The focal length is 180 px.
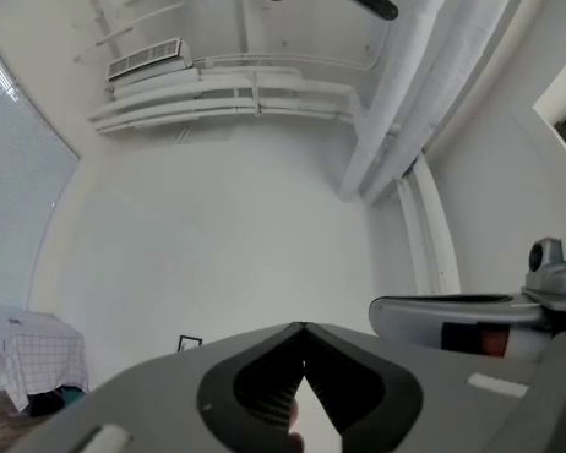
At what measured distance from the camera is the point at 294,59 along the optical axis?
4.387 ft

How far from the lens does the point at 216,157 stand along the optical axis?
5.416ft

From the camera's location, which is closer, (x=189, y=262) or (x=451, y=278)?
(x=451, y=278)

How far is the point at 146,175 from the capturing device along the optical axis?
1610 mm

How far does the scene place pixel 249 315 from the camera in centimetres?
108.7

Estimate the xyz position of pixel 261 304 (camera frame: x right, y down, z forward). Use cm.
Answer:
(-14.1, 49.1, 111.4)

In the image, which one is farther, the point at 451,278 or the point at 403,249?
the point at 403,249

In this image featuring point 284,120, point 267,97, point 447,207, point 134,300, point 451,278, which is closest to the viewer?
point 451,278

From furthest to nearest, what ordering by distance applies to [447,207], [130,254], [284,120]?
1. [284,120]
2. [130,254]
3. [447,207]

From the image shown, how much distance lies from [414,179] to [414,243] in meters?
0.417

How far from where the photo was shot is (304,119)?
1861 millimetres

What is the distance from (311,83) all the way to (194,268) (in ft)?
5.479

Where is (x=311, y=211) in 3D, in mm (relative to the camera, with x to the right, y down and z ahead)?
(217, -117, 1382)

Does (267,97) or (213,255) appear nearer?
(213,255)

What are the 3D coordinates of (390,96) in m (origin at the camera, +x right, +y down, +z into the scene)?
(0.450, -0.573, 0.626)

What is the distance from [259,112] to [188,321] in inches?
68.37

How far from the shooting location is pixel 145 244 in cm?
130.4

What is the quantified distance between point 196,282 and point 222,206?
59.6 cm

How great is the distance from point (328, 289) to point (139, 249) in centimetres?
147.4

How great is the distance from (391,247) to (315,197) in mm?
706

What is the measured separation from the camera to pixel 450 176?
936 mm

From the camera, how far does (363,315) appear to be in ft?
3.458

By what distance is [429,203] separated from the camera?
0.795 meters
